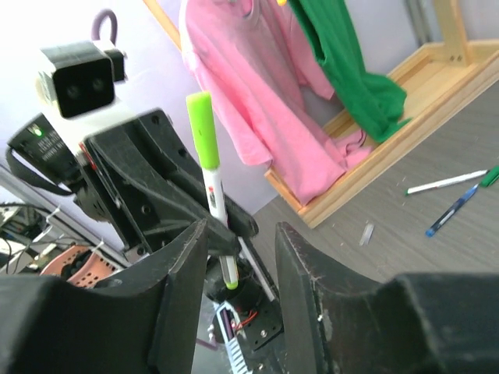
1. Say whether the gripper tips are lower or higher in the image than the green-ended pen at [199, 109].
lower
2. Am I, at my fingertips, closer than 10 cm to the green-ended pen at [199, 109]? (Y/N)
Y
